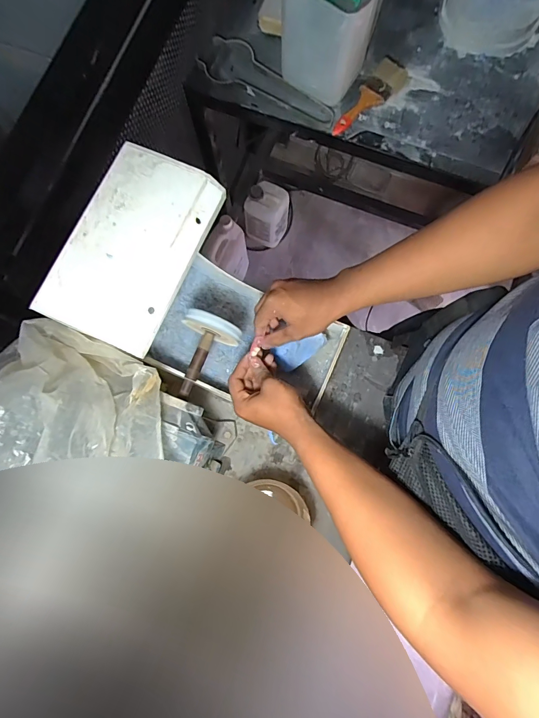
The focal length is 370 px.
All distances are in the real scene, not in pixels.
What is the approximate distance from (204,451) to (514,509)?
0.347 meters

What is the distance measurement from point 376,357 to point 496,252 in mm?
303

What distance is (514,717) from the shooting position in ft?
0.755

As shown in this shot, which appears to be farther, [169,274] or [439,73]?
[439,73]

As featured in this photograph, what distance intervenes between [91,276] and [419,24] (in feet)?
2.923

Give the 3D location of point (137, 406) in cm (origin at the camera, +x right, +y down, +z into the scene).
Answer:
(-16.7, 6.0, 47.5)

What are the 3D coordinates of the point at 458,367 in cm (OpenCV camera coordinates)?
(17.9, 0.8, 35.5)

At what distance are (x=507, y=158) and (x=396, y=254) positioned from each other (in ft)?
1.655

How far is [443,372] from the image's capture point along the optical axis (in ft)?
1.233

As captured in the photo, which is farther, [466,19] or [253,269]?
[253,269]

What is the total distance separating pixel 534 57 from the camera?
77.5cm

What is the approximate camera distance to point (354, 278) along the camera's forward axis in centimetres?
46.0

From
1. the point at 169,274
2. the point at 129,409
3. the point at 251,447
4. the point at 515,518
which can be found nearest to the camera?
the point at 515,518

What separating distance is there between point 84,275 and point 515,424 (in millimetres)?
387

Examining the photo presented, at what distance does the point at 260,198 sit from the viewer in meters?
1.279

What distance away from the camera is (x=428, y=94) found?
2.529ft

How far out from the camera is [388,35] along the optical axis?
2.528 feet

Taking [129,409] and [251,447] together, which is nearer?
[129,409]

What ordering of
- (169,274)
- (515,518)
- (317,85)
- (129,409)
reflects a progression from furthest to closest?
(317,85) > (129,409) > (169,274) > (515,518)

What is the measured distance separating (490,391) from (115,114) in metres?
1.083

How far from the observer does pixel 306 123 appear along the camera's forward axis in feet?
2.479

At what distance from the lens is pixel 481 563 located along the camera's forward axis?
1.099 feet

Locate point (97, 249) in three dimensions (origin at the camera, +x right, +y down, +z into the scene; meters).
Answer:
(-0.161, -0.103, 0.351)
